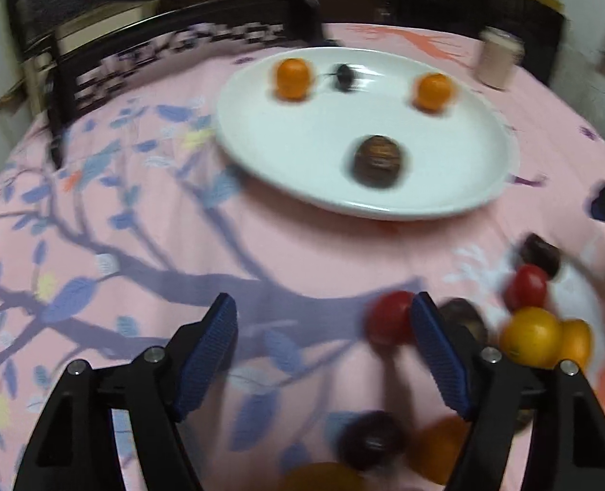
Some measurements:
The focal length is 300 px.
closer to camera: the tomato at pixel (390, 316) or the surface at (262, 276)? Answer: It's the tomato at pixel (390, 316).
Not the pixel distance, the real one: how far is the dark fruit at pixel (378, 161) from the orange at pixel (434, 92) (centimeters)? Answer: Best guess: 12.7cm.
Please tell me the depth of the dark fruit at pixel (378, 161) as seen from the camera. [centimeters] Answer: I'd say 18.1cm.
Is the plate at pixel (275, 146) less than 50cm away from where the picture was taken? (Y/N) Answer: Y
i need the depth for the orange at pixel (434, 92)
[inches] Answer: Depth: 9.1in.
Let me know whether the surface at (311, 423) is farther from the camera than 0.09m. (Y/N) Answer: Y
